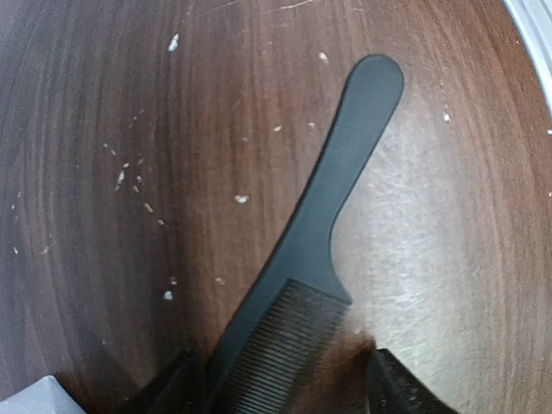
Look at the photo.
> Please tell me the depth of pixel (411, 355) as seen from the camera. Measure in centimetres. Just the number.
9.4
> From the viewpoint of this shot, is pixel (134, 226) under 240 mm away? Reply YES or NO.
YES
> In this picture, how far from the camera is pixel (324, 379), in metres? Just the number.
0.094
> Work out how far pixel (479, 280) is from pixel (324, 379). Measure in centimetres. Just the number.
7.1
